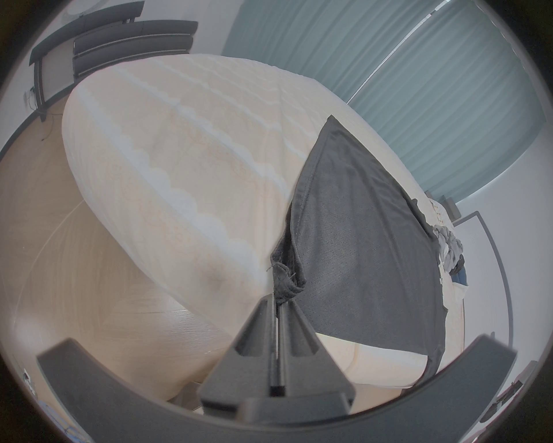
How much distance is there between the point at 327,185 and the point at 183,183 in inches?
6.44

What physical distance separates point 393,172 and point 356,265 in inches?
19.62

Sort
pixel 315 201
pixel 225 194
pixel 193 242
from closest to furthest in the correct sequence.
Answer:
pixel 193 242 < pixel 225 194 < pixel 315 201

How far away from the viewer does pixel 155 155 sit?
0.095 meters

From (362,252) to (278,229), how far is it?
122mm

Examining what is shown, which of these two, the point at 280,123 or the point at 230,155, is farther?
the point at 280,123

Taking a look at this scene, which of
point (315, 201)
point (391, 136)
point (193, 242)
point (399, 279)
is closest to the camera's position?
point (193, 242)

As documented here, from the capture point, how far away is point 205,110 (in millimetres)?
140

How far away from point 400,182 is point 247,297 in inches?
25.43

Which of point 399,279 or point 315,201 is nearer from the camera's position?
point 315,201

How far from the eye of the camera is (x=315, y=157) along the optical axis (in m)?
0.199

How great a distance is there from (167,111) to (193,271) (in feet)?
0.547

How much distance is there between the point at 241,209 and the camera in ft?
0.366

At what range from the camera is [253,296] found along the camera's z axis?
0.094 metres

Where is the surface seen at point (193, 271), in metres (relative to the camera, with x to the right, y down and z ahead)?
(-0.053, 0.033, 0.086)

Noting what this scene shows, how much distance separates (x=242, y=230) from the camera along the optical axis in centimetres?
10.6

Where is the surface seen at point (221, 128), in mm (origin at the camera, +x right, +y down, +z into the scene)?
(-58, -100, 139)

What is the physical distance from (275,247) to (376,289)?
152mm

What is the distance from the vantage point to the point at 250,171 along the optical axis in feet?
0.429

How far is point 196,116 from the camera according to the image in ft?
0.427

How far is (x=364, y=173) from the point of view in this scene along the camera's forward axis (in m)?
0.265

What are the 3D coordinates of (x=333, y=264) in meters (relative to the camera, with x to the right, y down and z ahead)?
(0.057, 0.043, 0.139)
